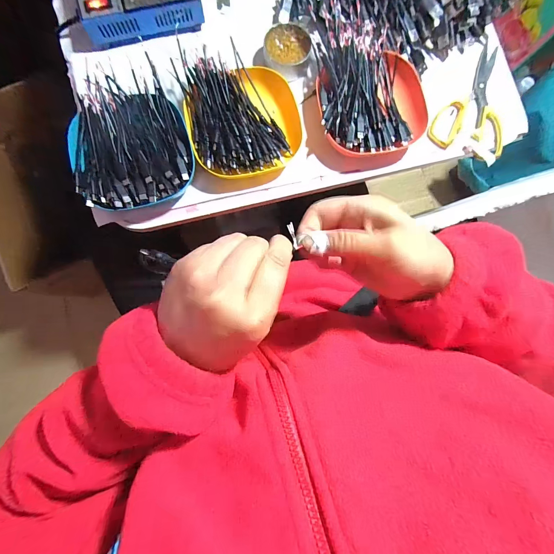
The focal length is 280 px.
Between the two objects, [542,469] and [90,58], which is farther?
[90,58]

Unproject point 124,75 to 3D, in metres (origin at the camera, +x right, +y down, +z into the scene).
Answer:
(-0.182, -0.241, 0.341)

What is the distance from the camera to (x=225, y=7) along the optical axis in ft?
1.33

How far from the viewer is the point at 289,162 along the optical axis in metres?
0.38

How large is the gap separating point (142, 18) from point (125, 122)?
146 millimetres

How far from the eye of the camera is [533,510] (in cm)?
14.3

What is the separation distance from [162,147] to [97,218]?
4.79 inches

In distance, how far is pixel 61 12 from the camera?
0.39m

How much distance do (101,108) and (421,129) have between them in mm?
397

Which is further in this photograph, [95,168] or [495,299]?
[95,168]

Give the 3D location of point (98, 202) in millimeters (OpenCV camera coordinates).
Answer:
(-205, -86, 327)

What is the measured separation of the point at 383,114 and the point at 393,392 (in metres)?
0.34

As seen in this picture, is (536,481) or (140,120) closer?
(536,481)

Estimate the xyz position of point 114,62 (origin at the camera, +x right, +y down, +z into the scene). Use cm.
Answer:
(-19.2, -25.4, 33.7)

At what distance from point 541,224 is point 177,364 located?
770 mm

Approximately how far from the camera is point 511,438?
0.17m

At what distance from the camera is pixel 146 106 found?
35.1cm

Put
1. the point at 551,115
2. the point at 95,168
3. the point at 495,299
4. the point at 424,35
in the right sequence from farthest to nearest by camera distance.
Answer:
the point at 551,115 > the point at 424,35 > the point at 95,168 > the point at 495,299

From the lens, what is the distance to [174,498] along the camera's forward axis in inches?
6.54

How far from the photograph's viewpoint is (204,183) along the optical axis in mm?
370

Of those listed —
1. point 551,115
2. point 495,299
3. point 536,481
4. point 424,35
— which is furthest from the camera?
point 551,115

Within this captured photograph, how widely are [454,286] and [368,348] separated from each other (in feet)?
0.27

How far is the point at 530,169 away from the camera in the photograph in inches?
25.98
